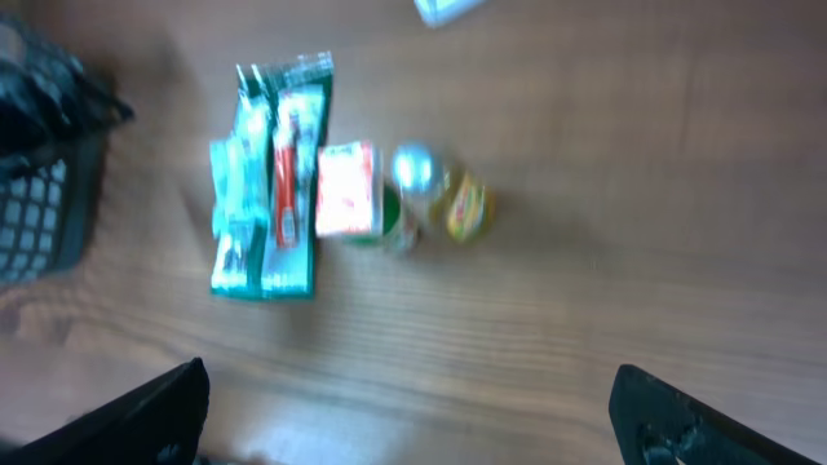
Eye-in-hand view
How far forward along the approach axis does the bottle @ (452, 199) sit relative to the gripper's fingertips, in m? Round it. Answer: Around 0.23 m to go.
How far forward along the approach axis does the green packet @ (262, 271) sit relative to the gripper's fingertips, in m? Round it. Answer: Around 0.35 m to go.
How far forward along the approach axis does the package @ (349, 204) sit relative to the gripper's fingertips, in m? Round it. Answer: Around 0.25 m to go.
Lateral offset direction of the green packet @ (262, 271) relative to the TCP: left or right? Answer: Left, that's it.
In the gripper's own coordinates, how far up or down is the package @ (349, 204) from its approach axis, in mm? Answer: In the tool frame, the vertical correction needed to align with the package @ (349, 204) is 52 mm down.
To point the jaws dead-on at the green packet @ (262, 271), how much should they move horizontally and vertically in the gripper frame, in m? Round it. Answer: Move the gripper 0.17 m to the left and 0.17 m down.
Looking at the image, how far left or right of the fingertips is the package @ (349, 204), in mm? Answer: 51 mm to the left, roughly.
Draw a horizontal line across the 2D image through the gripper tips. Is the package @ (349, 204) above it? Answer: Yes.
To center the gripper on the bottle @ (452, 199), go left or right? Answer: It's right for the bottle @ (452, 199).
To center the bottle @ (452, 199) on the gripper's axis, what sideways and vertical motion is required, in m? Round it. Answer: In gripper coordinates, pointing the fingers straight at the bottle @ (452, 199) calls for a shift of 0.03 m to the right and 0.04 m down.
